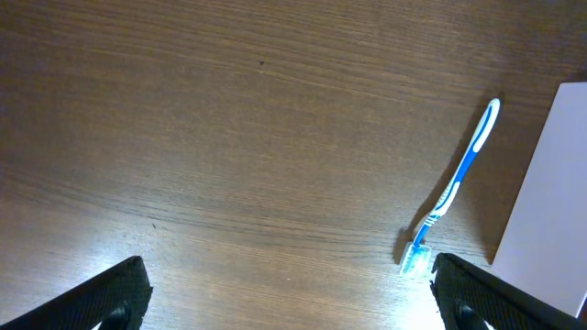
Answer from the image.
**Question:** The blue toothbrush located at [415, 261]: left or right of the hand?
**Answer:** Right.

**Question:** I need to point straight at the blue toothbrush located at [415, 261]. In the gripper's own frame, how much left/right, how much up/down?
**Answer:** Right by 12.3 cm; down by 14.9 cm.

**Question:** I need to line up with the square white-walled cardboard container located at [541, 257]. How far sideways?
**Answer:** Right by 20.1 cm.

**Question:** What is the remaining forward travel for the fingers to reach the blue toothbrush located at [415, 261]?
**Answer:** Around 15.8 cm.

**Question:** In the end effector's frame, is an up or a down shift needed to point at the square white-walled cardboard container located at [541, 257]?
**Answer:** Down.

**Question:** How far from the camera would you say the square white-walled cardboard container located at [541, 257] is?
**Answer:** Around 23.9 cm.

